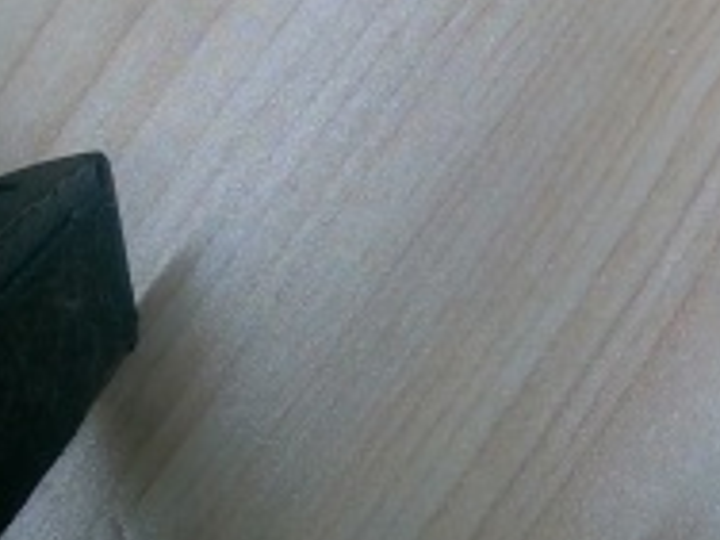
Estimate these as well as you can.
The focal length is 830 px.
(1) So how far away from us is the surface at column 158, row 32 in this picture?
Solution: 11.4 cm
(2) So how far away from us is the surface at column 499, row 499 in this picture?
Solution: 9.1 cm
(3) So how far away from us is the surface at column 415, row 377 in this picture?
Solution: 9.6 cm
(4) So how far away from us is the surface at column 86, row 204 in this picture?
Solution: 8.0 cm
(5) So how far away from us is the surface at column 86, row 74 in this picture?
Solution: 11.3 cm
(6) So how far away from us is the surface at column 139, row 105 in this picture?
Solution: 11.1 cm
